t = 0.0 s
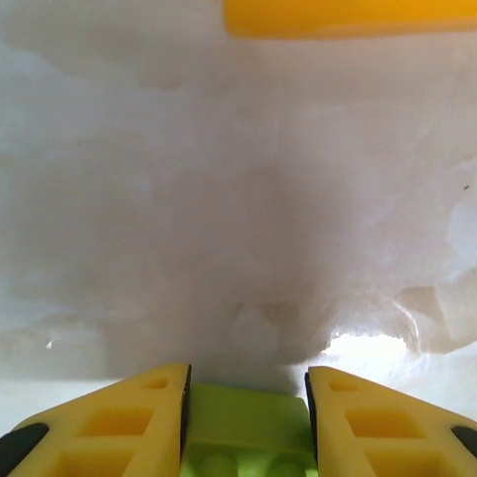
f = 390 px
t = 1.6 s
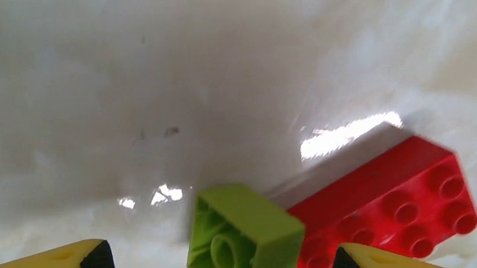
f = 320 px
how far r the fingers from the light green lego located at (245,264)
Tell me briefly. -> Close to 0.8 cm.
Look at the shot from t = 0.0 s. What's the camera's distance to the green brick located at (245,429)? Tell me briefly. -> 8.1 cm.
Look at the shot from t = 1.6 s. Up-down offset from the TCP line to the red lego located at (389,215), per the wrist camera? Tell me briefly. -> Roughly 0.5 cm up.
